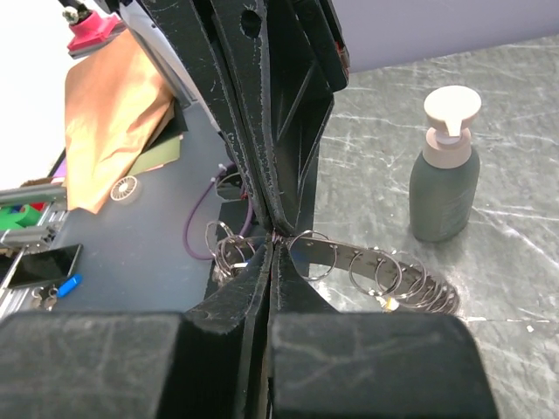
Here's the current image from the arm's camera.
<question>If a torch held at the camera lights two identical objects, which ends up lit more strongly, the soap dispenser or the blue-tagged key near (74,281)?
(A) the soap dispenser
(B) the blue-tagged key</question>
<answer>A</answer>
<question>Suppose someone insists the soap dispenser is not closer to the camera than the blue-tagged key near (74,281). Are they right or wrong?
(A) wrong
(B) right</question>
<answer>A</answer>
<question>If the image were rotated 180 degrees in its own plane, which side of the blue-tagged key near (74,281) would the soap dispenser be on, left or right?
(A) left
(B) right</question>
<answer>A</answer>
<question>If the soap dispenser were stacked directly on top of the blue-tagged key near (74,281), which way would the soap dispenser have to shift sideways in the image: right or left?
(A) left
(B) right</question>
<answer>A</answer>
